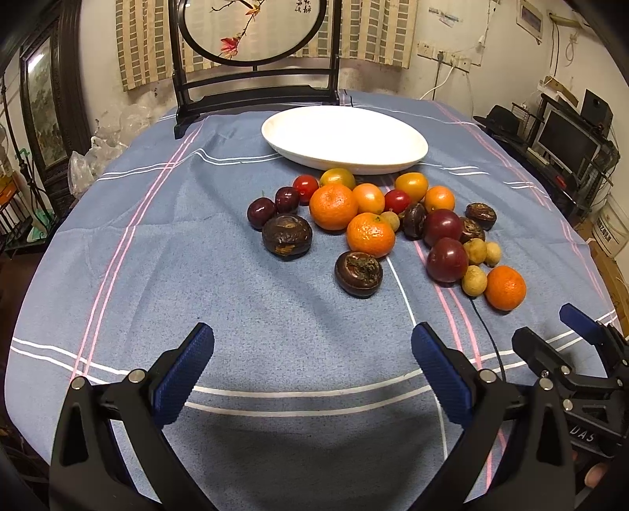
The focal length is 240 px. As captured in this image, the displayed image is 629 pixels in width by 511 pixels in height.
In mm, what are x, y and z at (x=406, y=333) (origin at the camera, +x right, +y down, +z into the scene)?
(70, 56, 162)

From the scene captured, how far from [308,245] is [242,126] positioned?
13.50 inches

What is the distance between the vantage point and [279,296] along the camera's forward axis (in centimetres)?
18.1

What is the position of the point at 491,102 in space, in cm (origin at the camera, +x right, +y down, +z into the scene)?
(108.4, -93.9, 91.9)

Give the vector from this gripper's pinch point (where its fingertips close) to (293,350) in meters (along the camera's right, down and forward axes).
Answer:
(-0.012, 0.027, 0.024)

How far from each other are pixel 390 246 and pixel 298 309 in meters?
0.093

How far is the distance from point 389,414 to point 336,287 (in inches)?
4.07

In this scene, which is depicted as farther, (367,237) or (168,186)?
(168,186)

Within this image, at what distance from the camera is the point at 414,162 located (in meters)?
0.266

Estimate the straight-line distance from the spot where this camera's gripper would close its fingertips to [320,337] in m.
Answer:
0.037

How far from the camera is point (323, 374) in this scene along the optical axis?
5.69 inches

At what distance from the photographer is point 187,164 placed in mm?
281

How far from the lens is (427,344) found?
9.0cm

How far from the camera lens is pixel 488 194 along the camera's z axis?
0.288 metres

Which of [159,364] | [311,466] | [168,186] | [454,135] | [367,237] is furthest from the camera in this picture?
[454,135]

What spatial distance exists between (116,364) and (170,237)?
0.448 feet

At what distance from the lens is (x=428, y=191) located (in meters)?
0.241

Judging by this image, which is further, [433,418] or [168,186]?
[168,186]

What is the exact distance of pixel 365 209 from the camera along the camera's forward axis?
0.755ft

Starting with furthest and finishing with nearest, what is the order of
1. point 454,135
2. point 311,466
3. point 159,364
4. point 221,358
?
1. point 454,135
2. point 221,358
3. point 311,466
4. point 159,364

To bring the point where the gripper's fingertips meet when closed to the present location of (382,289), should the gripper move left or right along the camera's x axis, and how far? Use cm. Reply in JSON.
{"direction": "right", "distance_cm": 5.7}

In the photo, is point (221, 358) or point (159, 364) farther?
point (221, 358)

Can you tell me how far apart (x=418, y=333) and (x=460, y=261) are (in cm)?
11.0

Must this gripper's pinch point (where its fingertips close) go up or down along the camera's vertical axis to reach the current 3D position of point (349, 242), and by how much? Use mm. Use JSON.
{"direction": "up", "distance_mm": 48}

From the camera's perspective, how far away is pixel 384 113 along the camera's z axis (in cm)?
48.8

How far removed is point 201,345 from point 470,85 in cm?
157.7

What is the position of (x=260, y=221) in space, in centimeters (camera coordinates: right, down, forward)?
(-4.7, -3.4, 21.7)
